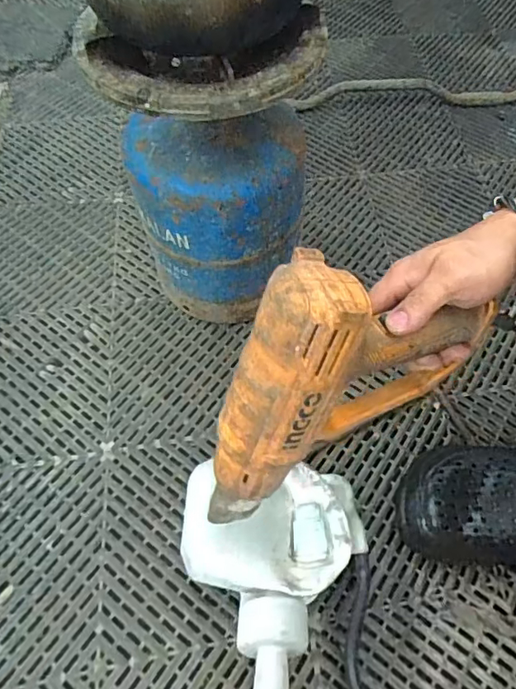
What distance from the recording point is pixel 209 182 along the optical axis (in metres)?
0.49

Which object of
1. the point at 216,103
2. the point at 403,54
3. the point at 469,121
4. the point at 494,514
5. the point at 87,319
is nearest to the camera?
the point at 216,103

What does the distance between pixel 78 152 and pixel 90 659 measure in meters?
0.71

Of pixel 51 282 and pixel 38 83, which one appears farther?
pixel 38 83

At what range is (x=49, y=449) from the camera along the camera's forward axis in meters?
0.65

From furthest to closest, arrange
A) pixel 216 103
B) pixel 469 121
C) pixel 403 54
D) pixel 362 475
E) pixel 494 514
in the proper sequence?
pixel 403 54 > pixel 469 121 > pixel 362 475 > pixel 494 514 > pixel 216 103

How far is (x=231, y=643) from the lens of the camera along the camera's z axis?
55.2cm

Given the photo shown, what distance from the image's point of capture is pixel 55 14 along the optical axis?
996 millimetres

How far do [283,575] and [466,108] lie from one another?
854 millimetres

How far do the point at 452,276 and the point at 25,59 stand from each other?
3.327ft

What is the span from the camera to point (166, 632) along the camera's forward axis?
1.832ft

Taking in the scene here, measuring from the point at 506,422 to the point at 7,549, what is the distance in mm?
576

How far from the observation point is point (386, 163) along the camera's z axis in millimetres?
853

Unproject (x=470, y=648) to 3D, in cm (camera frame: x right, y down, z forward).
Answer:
(21.1, 29.2, 53.9)

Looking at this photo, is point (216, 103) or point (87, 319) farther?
point (87, 319)

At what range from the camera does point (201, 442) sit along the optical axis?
0.64m

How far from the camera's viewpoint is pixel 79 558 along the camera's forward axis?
59.4 centimetres

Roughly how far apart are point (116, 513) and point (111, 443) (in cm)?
7.9

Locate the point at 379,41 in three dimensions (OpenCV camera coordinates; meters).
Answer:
(0.263, -0.657, 1.010)

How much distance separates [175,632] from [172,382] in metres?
0.26

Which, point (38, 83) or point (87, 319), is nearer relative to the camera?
point (87, 319)

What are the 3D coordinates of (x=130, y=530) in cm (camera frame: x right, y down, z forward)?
(-13.2, 19.2, 60.2)

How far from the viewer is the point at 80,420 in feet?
2.17
